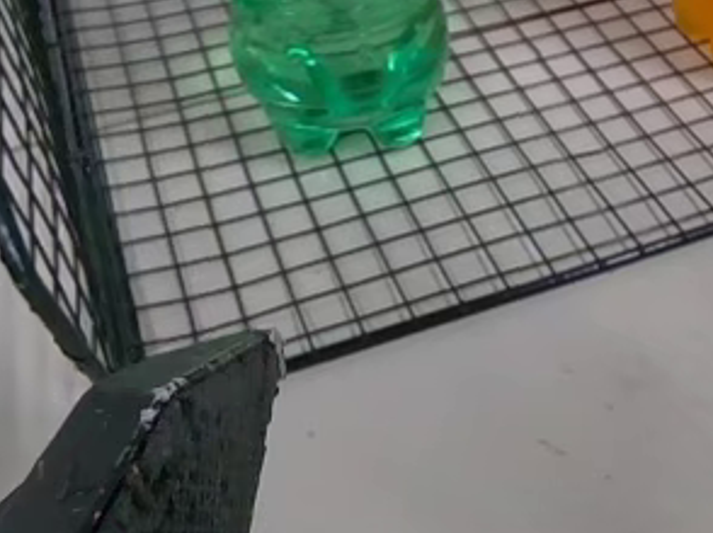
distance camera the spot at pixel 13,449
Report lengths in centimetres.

24.9 cm

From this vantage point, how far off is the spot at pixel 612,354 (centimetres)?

23.6 cm

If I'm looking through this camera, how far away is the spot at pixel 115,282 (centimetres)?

27.3 cm

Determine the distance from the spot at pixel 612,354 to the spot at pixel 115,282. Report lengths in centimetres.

13.5 cm

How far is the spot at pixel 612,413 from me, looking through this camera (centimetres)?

22.4 cm

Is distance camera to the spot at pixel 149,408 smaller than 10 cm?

Yes

